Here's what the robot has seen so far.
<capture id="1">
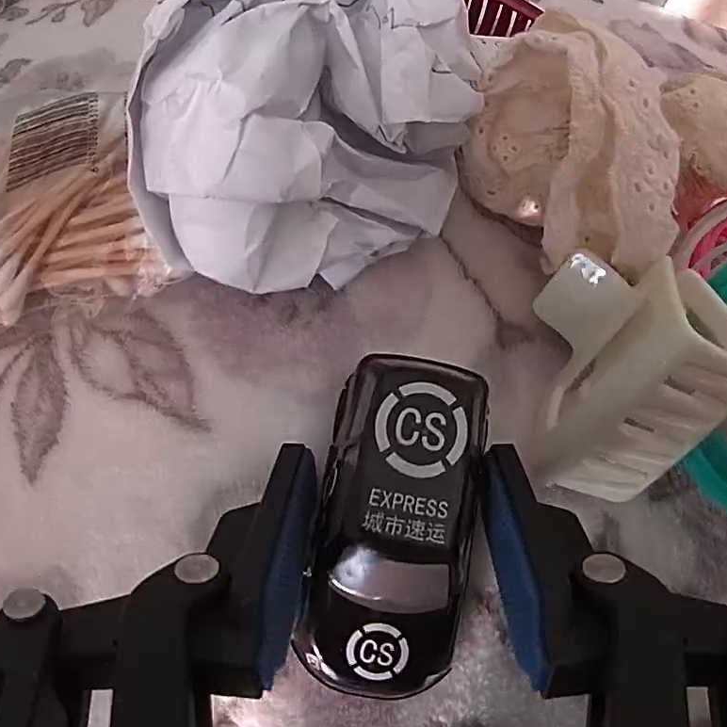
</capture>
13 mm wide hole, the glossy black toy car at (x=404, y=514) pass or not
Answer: no
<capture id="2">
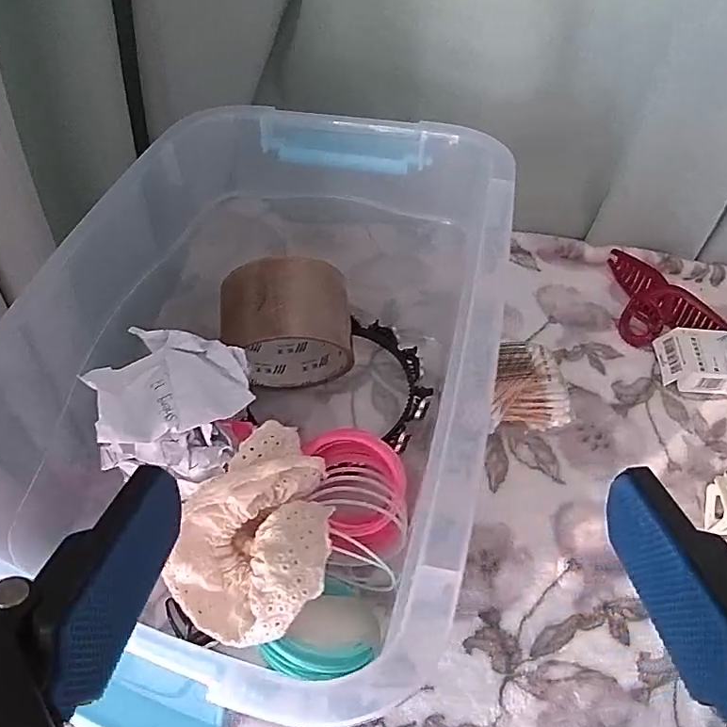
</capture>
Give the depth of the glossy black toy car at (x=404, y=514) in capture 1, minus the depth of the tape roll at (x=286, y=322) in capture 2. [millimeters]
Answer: -241 mm
